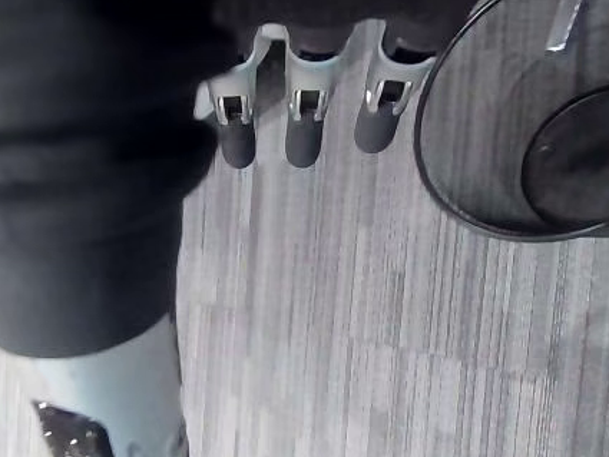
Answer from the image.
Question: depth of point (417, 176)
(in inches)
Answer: 28.4 inches

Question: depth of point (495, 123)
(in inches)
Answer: 26.0 inches

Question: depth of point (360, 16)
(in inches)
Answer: 2.8 inches

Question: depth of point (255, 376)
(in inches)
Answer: 35.5 inches

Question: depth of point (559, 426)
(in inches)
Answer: 22.2 inches

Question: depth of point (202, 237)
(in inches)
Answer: 42.8 inches

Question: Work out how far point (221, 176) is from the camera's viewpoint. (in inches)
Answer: 41.7 inches

